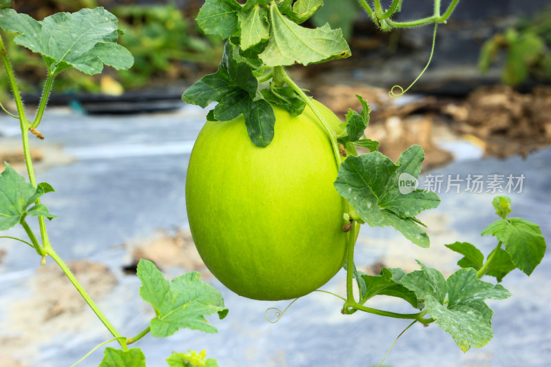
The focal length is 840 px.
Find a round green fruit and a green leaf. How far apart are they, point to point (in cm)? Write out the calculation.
Round green fruit: pixel (268, 206), depth ~ 67.4 cm
Green leaf: pixel (459, 302), depth ~ 72.2 cm
Gap in the image plane ~ 18.4 cm
Depth gap = 72.2 - 67.4 = 4.8 cm
Straight-line distance = sqrt(gap in the image plane**2 + depth gap**2) = sqrt(18.4**2 + 4.8**2) = 19.0 cm
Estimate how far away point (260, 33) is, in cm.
65.4
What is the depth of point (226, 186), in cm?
68.3
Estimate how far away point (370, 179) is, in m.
0.666
